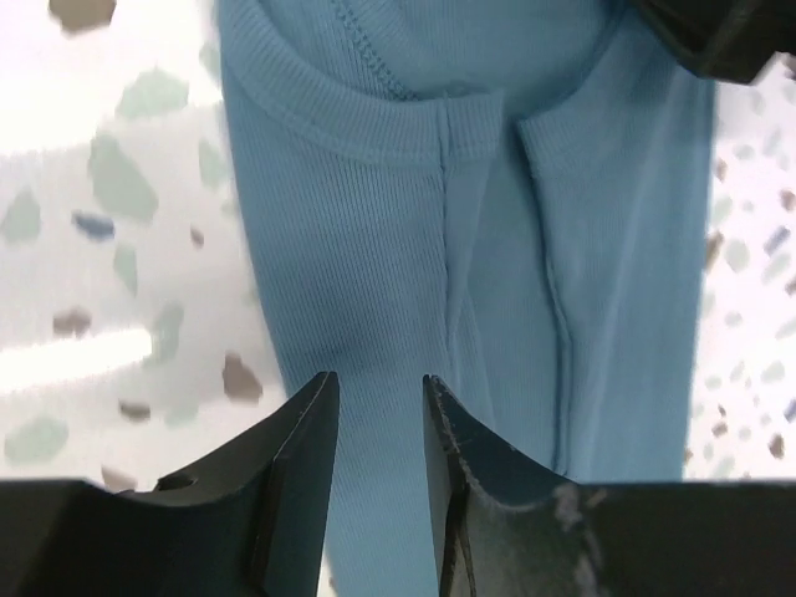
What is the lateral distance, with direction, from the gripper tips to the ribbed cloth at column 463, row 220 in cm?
right: 3.1
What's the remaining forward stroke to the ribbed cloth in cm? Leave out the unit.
6.6
